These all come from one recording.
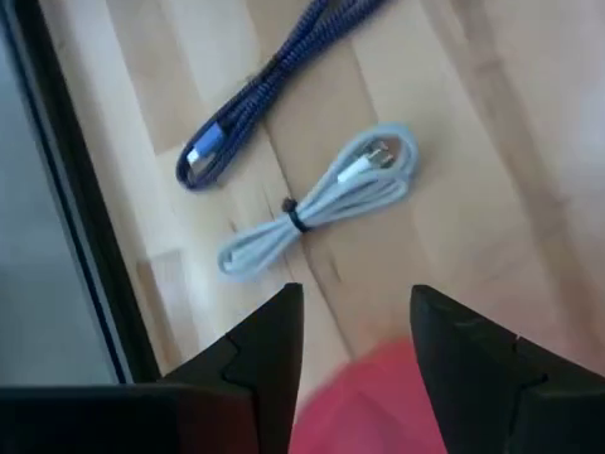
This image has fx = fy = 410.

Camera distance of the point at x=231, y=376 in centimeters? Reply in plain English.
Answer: Roughly 6.1 centimetres.
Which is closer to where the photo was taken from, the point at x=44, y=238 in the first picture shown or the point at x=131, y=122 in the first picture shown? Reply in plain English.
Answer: It looks like the point at x=131, y=122 in the first picture shown is nearer.
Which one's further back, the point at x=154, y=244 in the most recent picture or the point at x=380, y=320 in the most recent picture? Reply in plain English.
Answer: The point at x=154, y=244 in the most recent picture is the farther one.
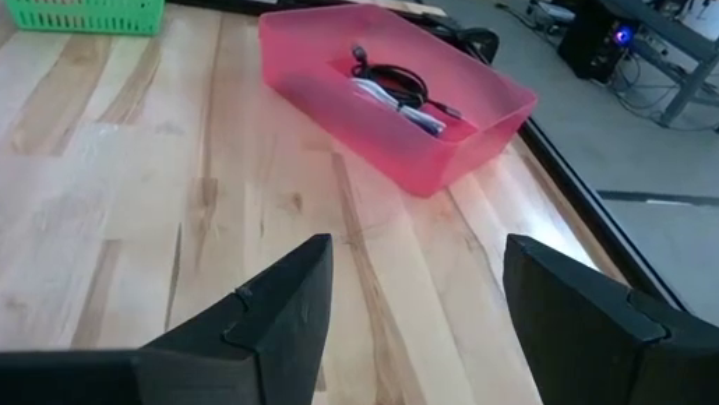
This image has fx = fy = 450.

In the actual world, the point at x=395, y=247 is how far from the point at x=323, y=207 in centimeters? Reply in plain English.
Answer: That's roughly 6.7 centimetres.
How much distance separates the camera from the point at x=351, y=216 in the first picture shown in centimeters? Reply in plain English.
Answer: Its depth is about 19.2 centimetres.
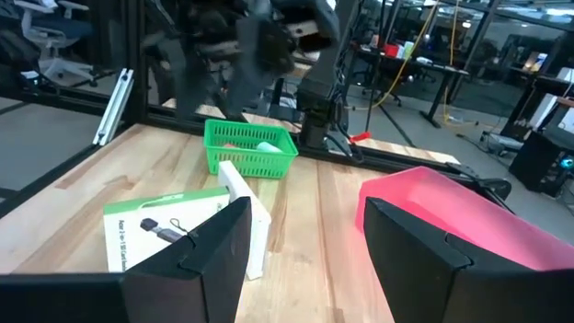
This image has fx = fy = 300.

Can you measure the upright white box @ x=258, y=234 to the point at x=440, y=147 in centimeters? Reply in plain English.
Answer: Estimated: 341.2 centimetres.
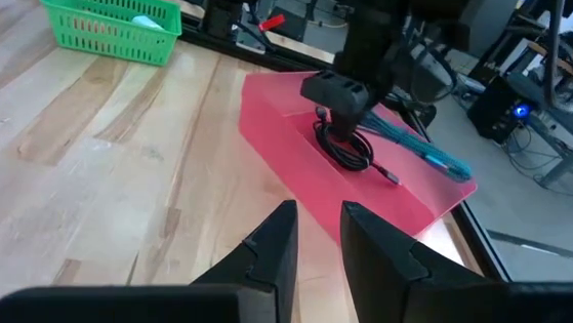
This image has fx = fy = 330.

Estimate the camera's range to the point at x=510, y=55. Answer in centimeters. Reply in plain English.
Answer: It's about 342.0 centimetres away.
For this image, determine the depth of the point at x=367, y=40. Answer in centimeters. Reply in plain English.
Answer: It's about 31.2 centimetres away.
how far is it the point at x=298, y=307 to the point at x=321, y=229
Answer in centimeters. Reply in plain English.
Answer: 9.1 centimetres
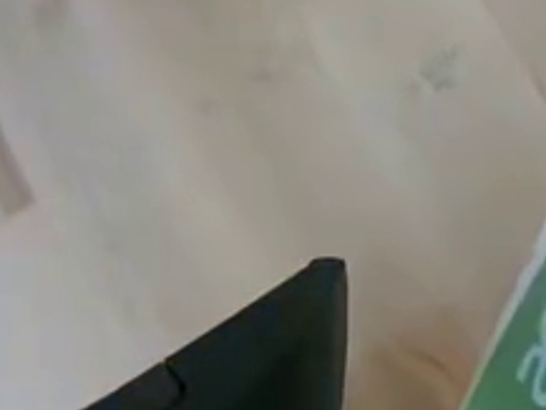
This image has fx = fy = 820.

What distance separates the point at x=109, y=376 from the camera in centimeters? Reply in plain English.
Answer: It's 22.6 centimetres away.
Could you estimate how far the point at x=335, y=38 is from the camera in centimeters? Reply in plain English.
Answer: The camera is 19.5 centimetres from the point at x=335, y=38.
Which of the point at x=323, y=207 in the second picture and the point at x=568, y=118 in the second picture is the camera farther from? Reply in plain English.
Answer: The point at x=568, y=118 in the second picture is the more distant one.
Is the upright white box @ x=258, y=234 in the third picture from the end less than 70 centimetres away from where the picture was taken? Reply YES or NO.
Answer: YES
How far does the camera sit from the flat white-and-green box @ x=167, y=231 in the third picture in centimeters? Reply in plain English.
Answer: Around 29.2 centimetres.
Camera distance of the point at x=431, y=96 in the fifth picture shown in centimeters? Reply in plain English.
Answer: Roughly 18.5 centimetres.
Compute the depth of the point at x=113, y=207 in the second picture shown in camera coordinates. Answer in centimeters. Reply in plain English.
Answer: Close to 32.1 centimetres.
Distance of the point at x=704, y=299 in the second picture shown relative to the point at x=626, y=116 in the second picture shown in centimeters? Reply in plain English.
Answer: About 153.4 centimetres apart.
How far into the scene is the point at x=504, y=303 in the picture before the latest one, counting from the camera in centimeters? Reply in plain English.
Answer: 3.5 centimetres.
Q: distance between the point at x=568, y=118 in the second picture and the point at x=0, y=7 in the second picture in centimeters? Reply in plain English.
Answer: roughly 270.2 centimetres
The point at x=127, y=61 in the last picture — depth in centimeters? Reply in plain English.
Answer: Looks like 22.0 centimetres.
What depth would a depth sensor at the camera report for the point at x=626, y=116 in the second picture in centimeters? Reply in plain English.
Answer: Close to 282.8 centimetres.
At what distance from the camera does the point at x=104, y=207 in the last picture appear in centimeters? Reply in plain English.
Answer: 22.4 centimetres.
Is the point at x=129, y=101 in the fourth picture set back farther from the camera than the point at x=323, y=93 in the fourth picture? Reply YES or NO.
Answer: YES
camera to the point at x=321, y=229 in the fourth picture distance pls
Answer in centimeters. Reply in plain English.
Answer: Roughly 34.2 centimetres.
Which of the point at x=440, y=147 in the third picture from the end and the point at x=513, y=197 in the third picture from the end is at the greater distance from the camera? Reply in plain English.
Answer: The point at x=440, y=147 in the third picture from the end is farther.
